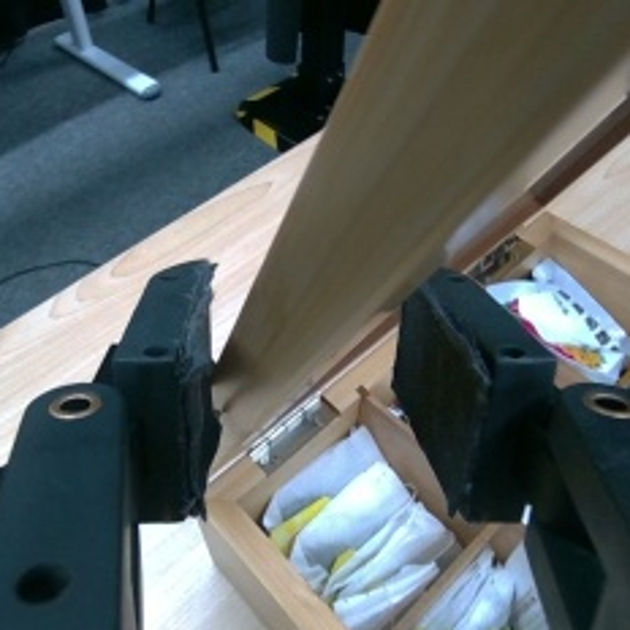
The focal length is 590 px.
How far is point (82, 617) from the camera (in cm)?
4.6
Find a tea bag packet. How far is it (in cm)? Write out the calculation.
Location: (373, 498)
Opposite edges: (329, 506), (364, 540)
Span in pixels = √((364 - 329)² + (540 - 506)²) = 49 px
Real span ≈ 1.9 cm
Distance = focal length · real span / span in pixels = 590 · 1.9 / 49 = 22.9 cm
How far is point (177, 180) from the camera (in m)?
1.502
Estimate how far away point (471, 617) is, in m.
0.204
